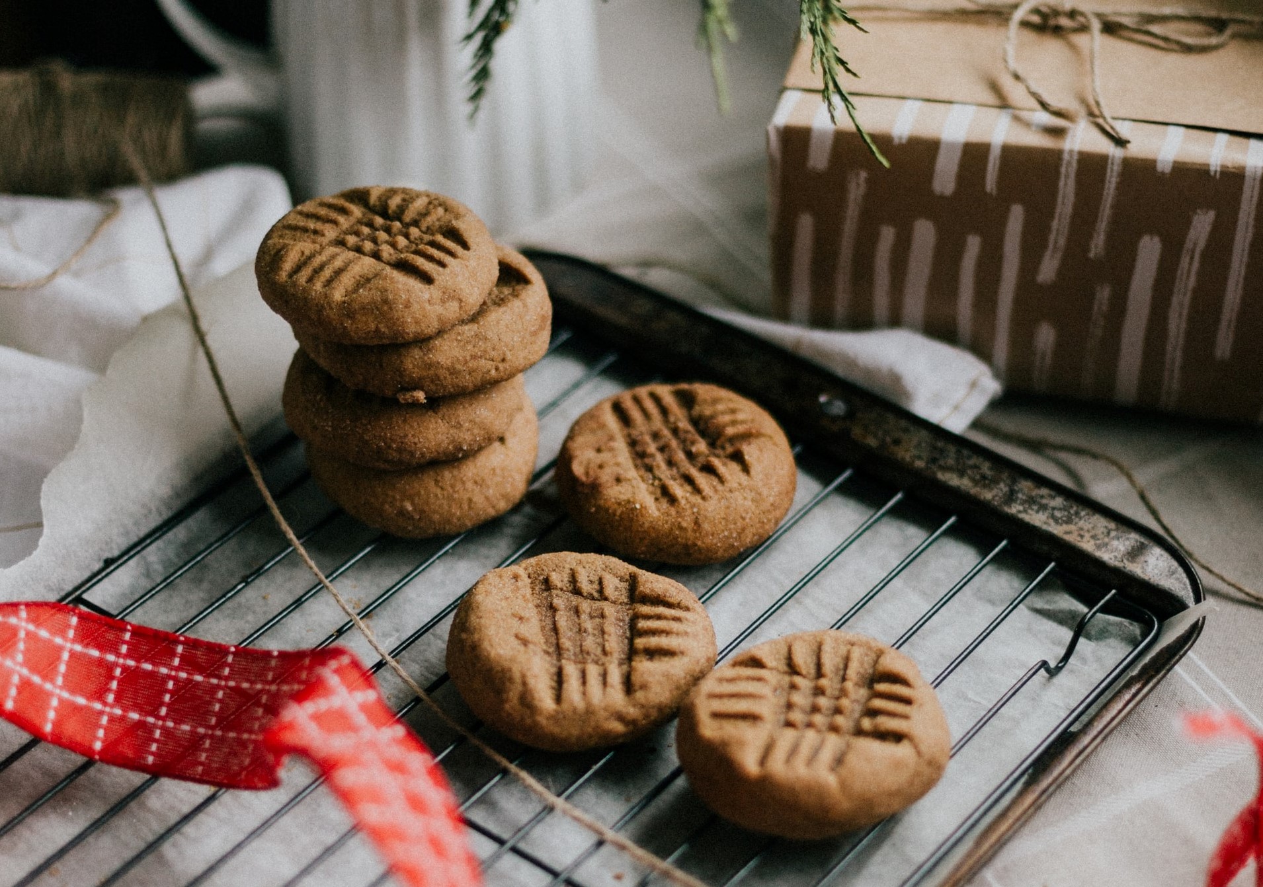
From where the picture was taken, the stack of cookies at pixel [407, 355] is about 38.8 cm away.
The straight-line distance between the stack of cookies at pixel [407, 355] and the cookie with fork marks at pixel [813, 734] is 11.6 cm.
A string stretched from the surface at [350, 283] to the cookie at pixel [576, 650] would measure 9.0 cm.
